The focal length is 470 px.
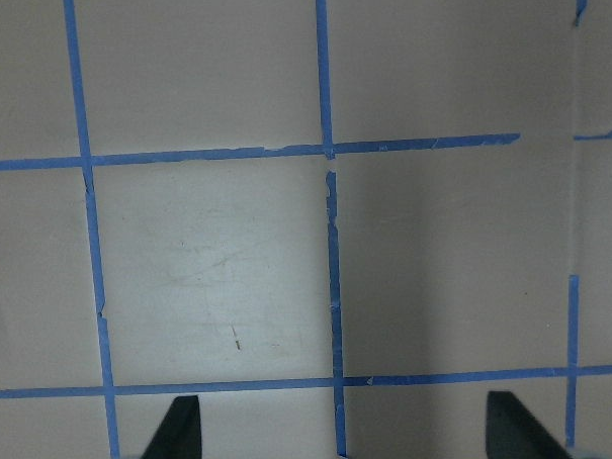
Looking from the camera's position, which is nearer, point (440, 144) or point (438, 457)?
point (440, 144)

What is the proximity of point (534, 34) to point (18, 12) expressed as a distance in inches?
19.48

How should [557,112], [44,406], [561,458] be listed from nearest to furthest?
1. [561,458]
2. [557,112]
3. [44,406]

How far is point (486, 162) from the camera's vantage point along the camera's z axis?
46.2cm

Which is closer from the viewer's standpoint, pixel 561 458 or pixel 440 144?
pixel 561 458

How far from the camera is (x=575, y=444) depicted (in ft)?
1.61

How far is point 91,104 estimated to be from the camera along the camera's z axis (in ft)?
1.51

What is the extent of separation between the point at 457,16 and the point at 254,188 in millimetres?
254

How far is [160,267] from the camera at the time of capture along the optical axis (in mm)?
476

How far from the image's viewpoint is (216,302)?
0.48 metres

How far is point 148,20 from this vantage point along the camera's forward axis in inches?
17.72

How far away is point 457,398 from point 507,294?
0.12 meters

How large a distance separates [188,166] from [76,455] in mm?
335

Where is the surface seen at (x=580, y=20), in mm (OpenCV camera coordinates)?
(260, -198, 446)

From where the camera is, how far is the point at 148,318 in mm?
482

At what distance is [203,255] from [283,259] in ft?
0.27

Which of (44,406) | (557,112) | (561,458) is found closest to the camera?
(561,458)

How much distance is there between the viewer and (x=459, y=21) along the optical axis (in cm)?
44.8

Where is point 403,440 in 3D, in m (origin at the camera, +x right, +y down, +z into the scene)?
(0.103, 0.223, 0.494)

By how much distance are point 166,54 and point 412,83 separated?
9.40 inches

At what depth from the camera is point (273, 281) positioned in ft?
1.56

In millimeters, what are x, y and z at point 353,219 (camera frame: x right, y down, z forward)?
(47, -10, 469)
